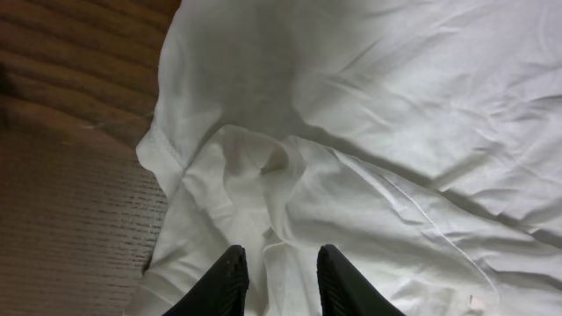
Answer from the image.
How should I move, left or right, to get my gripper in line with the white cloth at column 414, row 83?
right
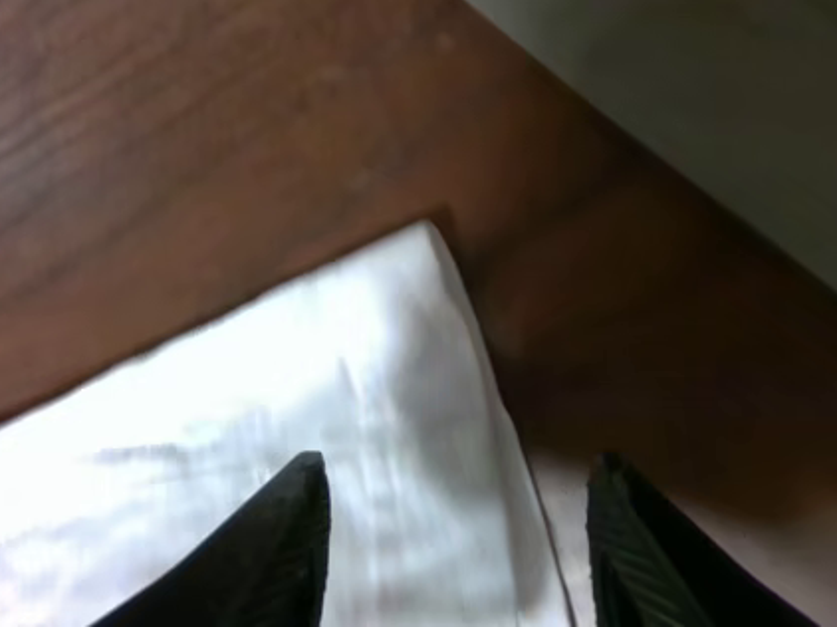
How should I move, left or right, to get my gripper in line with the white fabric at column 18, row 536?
left
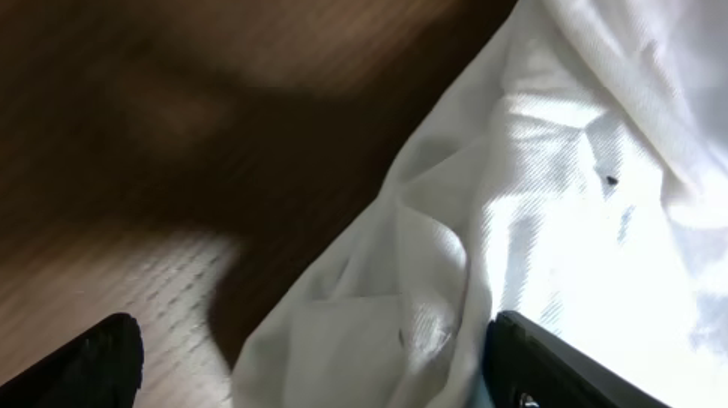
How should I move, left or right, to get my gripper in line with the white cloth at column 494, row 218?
right
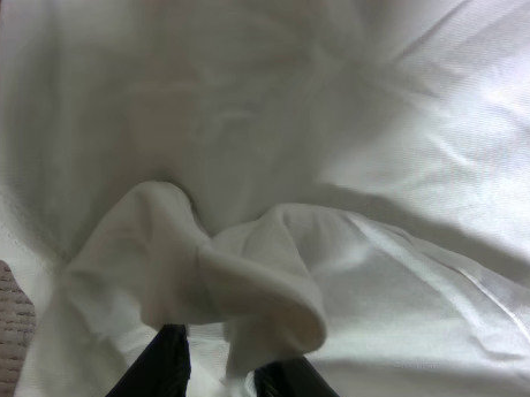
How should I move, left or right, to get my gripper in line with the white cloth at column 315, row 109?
right
